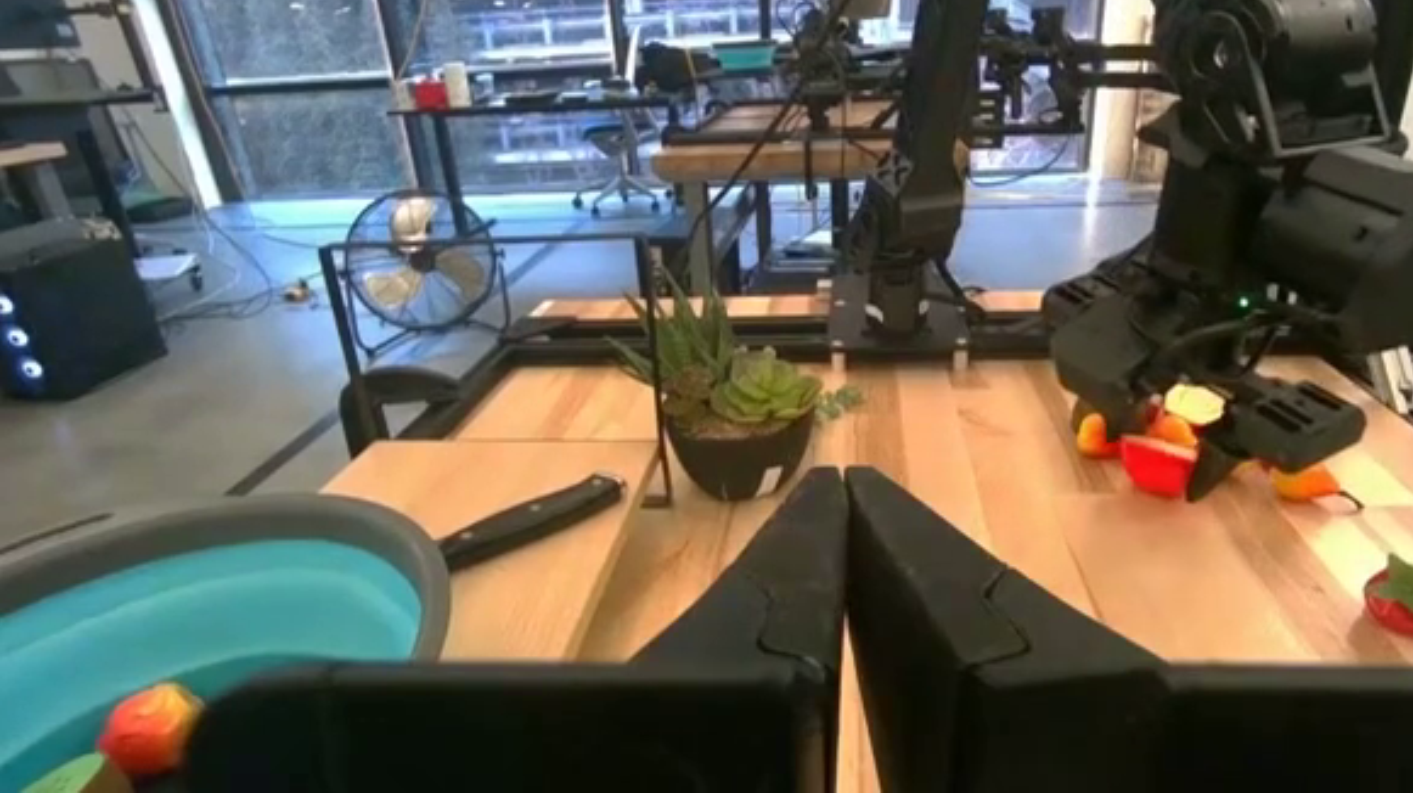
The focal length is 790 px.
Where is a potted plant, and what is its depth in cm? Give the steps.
Location: (745, 402)
Edge pixels: (681, 463), (758, 350)
Span in the image = sqrt((758 - 681)**2 + (463 - 350)**2) = 137 px
Physical span ~ 9.1 cm
Depth = focal length * physical span / span in the image = 790 * 9.1 / 137 = 52.5 cm
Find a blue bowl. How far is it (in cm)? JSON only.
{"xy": [205, 594], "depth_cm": 29.9}
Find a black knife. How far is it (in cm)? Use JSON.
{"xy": [545, 514], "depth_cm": 41.7}
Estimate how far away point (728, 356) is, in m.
0.52
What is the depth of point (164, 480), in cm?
220.4
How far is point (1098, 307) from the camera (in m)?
0.45
